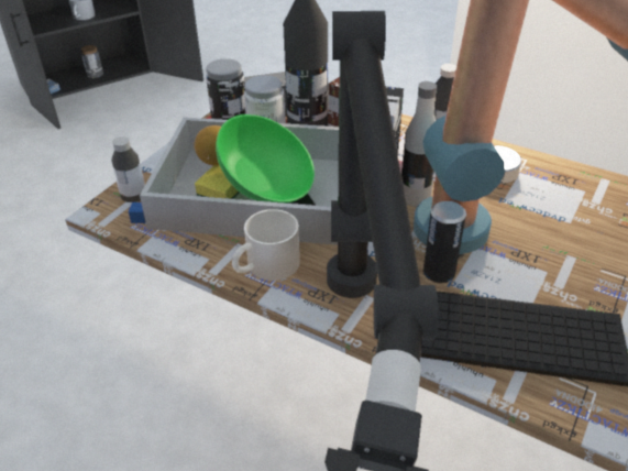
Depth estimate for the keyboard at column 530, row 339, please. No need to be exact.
97 centimeters

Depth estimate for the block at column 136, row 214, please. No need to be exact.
119 centimeters

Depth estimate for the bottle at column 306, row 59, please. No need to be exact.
130 centimeters

